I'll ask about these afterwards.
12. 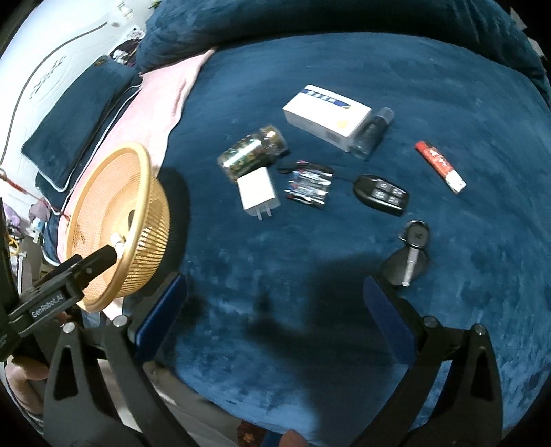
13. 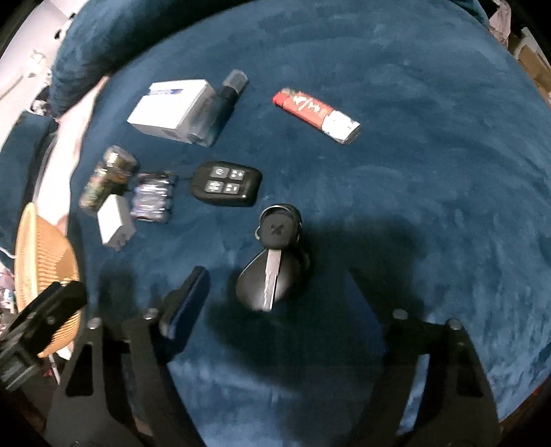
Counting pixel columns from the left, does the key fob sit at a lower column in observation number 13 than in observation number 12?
yes
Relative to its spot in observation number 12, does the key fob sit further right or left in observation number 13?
left
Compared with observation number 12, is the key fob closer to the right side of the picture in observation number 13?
no
